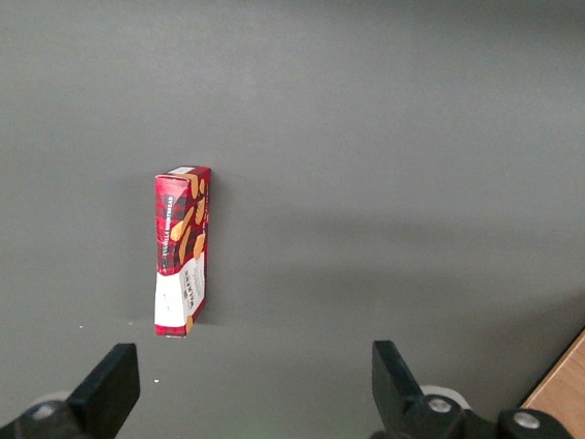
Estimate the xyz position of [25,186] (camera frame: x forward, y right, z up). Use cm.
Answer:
(52.6, -35.9, 4.4)

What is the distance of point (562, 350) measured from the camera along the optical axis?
2.089 ft

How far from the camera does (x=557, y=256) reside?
569 millimetres

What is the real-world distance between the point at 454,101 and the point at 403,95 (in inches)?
2.57

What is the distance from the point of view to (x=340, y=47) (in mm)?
491

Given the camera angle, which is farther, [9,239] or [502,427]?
[9,239]

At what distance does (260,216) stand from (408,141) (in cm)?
21.8

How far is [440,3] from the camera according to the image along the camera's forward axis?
0.479 metres

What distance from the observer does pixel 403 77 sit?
502 mm

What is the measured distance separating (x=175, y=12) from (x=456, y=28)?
340mm

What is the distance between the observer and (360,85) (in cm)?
50.3

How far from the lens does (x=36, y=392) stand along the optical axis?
638 millimetres

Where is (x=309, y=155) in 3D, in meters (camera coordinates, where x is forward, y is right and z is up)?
(0.526, 0.021, 0.083)

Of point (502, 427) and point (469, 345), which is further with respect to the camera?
point (469, 345)

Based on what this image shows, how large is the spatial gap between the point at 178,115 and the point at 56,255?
26.4 cm

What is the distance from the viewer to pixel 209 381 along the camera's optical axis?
24.25 inches

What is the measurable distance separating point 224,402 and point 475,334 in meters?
0.397

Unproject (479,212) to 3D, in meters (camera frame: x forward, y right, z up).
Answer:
(0.550, 0.254, 0.009)

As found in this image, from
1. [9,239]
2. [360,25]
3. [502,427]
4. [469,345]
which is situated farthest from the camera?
[469,345]

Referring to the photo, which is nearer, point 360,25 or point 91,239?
point 360,25

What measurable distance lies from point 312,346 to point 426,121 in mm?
356

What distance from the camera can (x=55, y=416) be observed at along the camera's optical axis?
0.093 m

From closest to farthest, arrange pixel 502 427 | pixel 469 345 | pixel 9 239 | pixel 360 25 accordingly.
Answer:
pixel 502 427, pixel 360 25, pixel 9 239, pixel 469 345
